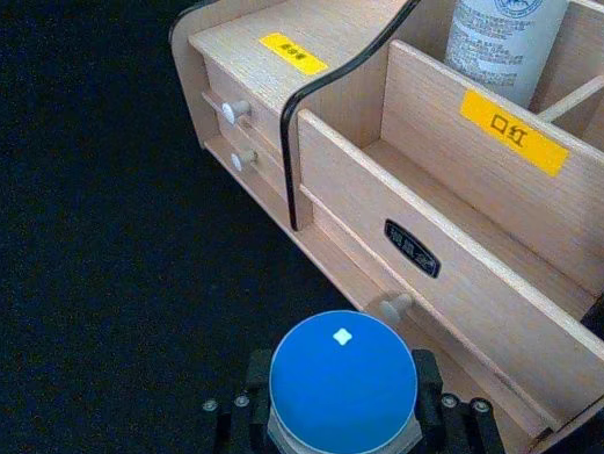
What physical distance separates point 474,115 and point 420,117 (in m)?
0.034

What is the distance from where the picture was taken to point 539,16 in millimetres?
172

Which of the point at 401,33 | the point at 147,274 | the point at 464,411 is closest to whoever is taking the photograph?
the point at 464,411

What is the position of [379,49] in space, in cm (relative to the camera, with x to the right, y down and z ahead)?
(3.7, -8.5, 21.6)

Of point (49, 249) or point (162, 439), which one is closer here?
point (162, 439)

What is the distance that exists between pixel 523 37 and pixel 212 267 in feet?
0.634

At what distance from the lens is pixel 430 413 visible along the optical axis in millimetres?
138

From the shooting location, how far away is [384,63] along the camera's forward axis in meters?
0.223

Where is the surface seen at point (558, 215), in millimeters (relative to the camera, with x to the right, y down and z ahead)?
(106, -5, 184)

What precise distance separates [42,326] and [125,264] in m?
0.053

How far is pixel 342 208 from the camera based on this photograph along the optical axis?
0.218 m

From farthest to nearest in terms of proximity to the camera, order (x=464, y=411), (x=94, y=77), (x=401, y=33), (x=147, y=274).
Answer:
(x=94, y=77) > (x=147, y=274) > (x=401, y=33) > (x=464, y=411)

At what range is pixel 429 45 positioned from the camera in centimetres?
23.6

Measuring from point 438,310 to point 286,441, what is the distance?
8.3 centimetres

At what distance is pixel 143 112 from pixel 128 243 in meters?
0.134

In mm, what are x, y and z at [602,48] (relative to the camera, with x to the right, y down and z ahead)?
(132, -79, 194)

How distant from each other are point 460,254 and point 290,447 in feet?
0.283

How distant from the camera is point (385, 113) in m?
0.246

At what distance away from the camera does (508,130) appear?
0.602 feet

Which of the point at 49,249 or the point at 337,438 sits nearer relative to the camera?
the point at 337,438

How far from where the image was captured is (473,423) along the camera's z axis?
0.427ft

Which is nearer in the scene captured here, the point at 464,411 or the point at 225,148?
the point at 464,411

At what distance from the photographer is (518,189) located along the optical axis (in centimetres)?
19.4
